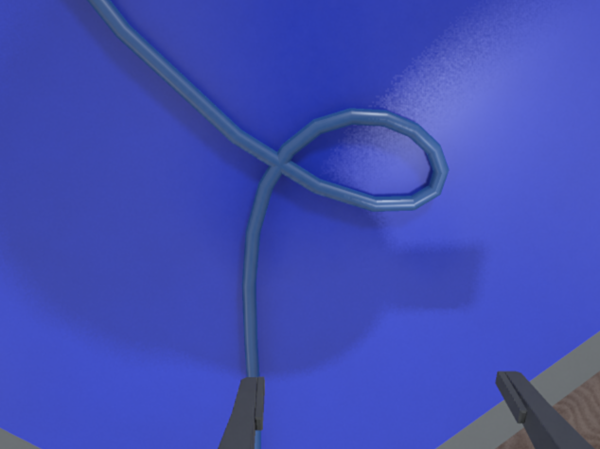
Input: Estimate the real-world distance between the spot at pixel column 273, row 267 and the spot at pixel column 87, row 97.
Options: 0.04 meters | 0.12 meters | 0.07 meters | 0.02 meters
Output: 0.07 meters
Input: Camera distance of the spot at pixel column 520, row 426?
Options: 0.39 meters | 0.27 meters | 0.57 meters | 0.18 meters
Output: 0.18 meters
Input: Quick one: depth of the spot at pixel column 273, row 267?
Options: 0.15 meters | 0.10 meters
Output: 0.15 meters
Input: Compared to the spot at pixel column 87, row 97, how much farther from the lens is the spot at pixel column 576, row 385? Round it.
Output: 0.05 meters
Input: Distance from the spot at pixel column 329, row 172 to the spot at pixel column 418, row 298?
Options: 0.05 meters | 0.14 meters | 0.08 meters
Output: 0.05 meters
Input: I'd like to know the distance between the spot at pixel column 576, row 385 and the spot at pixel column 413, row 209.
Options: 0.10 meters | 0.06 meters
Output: 0.10 meters
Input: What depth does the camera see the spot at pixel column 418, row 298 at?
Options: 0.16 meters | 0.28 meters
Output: 0.16 meters
